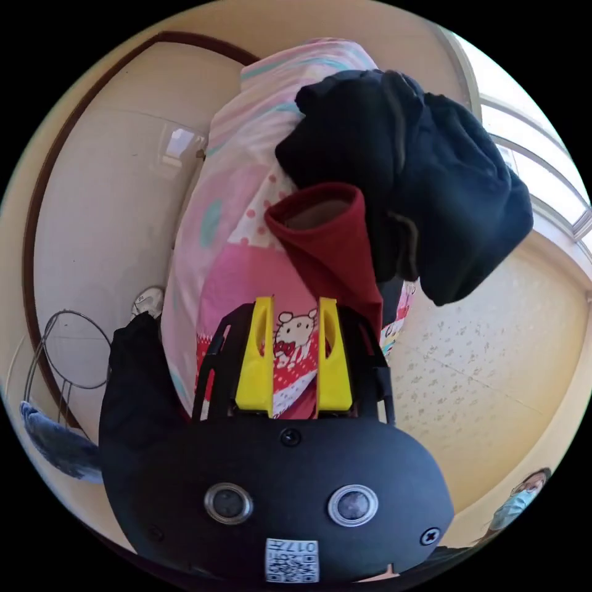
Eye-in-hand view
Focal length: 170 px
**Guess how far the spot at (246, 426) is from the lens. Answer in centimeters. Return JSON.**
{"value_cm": 5}

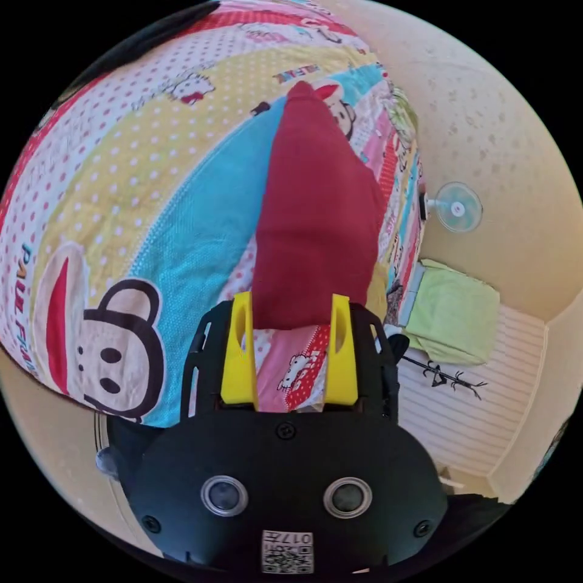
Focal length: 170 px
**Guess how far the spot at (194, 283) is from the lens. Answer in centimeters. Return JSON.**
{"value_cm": 15}

